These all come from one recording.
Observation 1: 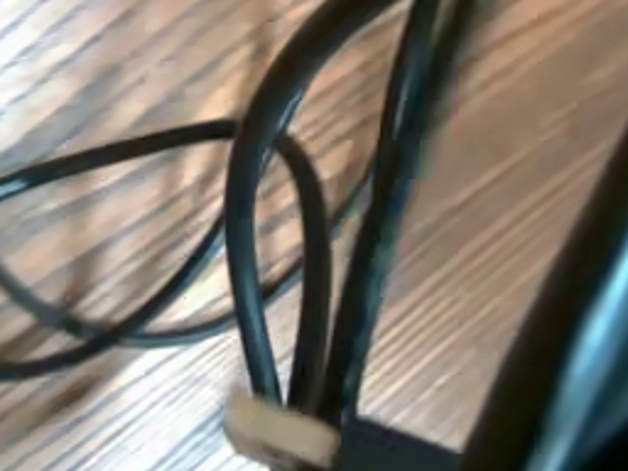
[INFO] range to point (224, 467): 22.4 cm
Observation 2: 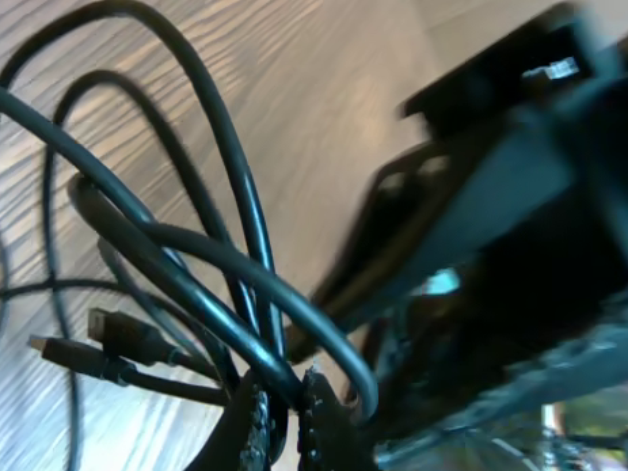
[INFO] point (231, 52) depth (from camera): 37.9 cm
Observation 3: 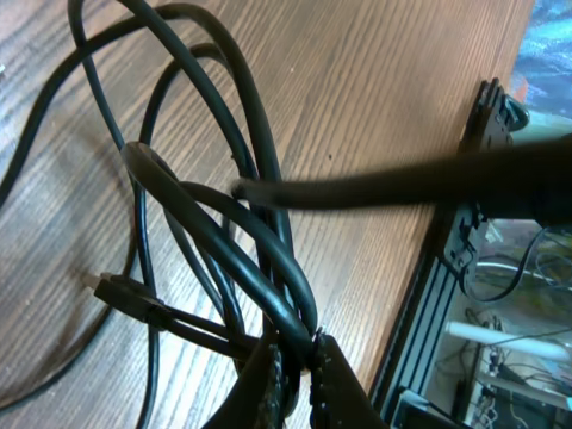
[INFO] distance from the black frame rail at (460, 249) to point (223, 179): 27.0 cm
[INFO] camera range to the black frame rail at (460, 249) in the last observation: 39.5 cm
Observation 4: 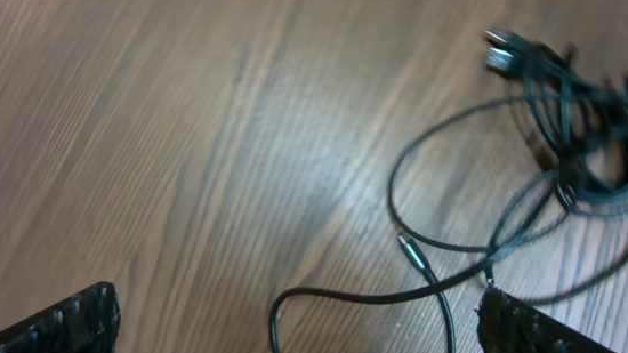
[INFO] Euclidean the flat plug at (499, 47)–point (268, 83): 18.4 cm
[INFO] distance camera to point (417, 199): 28.2 cm
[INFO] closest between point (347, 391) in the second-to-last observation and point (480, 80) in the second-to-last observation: point (347, 391) in the second-to-last observation
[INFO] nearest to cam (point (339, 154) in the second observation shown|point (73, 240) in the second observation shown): point (73, 240) in the second observation shown
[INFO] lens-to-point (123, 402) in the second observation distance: 26.1 cm
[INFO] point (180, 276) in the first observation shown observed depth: 21.4 cm
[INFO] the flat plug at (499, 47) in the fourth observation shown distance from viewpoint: 29.2 cm
